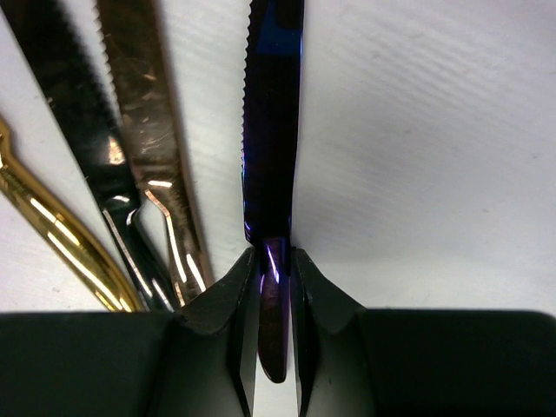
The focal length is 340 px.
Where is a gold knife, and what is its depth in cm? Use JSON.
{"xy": [82, 252], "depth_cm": 14.4}
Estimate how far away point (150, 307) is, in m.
0.16
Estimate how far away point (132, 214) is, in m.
0.13
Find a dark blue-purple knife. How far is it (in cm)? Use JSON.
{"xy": [273, 69], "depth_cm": 10.6}
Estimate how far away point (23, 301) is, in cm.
16.8
